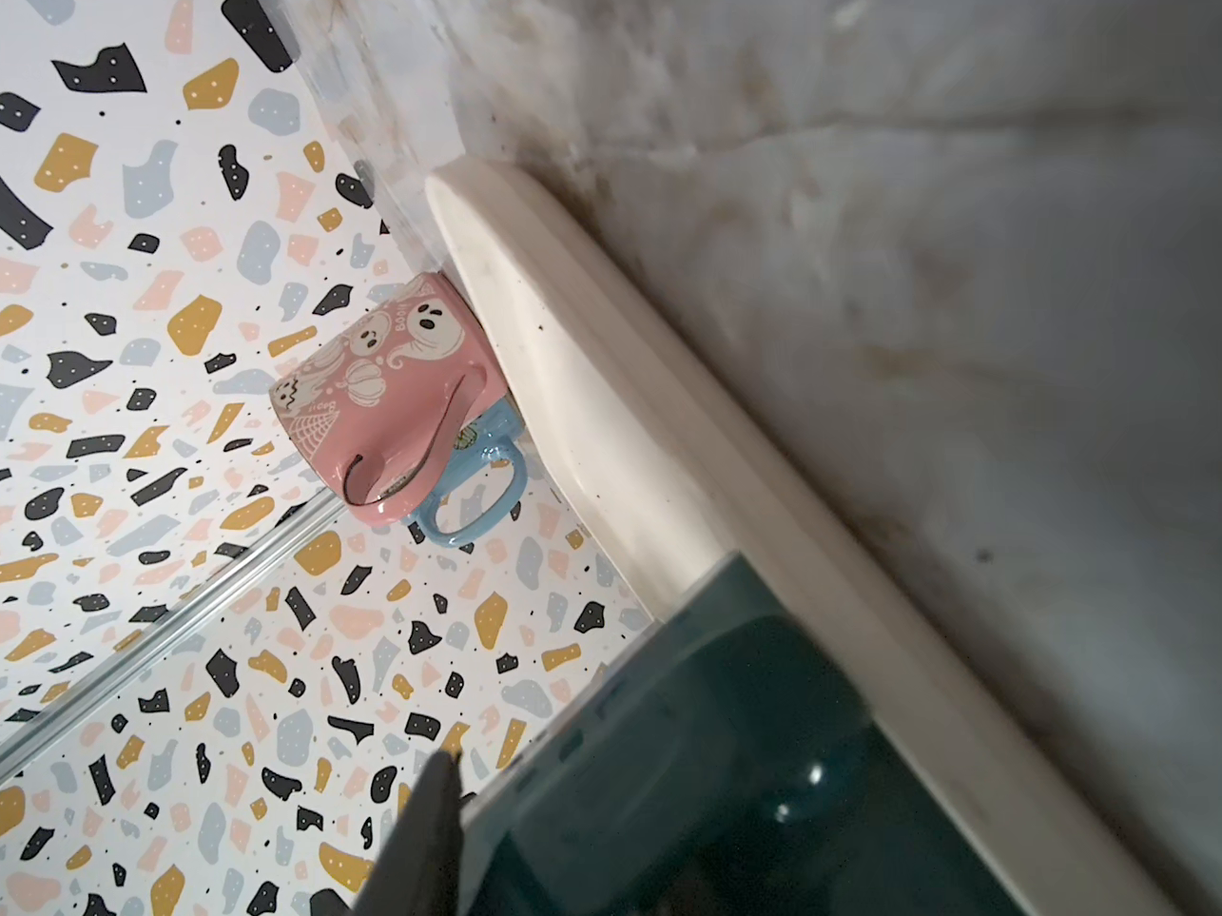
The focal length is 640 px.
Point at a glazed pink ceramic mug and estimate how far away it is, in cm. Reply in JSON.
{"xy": [374, 405], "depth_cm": 35.0}
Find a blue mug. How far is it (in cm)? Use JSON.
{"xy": [494, 449], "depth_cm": 45.7}
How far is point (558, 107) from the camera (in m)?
0.093
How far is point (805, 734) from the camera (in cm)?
7.2
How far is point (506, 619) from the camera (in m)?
0.821
